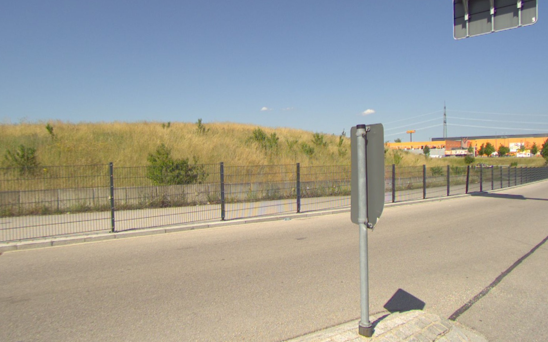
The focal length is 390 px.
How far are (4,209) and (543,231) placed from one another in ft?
44.2

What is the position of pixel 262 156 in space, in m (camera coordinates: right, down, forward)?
(-0.67, -0.82, 22.36)

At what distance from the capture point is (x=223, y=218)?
974 centimetres

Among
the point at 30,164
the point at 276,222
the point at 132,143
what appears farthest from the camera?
the point at 132,143

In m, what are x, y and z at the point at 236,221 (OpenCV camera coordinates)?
(-0.87, 1.13, 8.90)

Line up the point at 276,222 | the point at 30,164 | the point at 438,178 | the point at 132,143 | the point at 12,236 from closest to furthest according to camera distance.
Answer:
1. the point at 12,236
2. the point at 276,222
3. the point at 30,164
4. the point at 132,143
5. the point at 438,178

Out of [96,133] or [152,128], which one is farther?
[152,128]

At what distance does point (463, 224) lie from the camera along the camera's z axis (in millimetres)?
9548

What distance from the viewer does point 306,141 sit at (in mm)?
34010

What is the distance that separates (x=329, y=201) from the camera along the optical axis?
15316 mm

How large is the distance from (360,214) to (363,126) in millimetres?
8452

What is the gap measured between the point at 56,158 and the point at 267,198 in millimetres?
9180

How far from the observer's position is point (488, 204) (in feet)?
48.0

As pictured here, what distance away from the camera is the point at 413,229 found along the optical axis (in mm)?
8824

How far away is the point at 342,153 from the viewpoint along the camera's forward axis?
109ft

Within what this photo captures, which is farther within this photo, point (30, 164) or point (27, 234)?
point (30, 164)

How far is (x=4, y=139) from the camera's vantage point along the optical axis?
16394 mm

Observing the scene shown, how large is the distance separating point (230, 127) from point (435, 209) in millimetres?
22918

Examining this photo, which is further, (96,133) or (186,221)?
(96,133)

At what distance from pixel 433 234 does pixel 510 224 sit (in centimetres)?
292

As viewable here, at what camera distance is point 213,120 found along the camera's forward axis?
3700cm

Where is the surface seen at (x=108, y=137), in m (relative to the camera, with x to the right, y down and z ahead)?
(-9.75, -1.91, 22.17)

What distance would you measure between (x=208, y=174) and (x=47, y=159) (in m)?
7.21
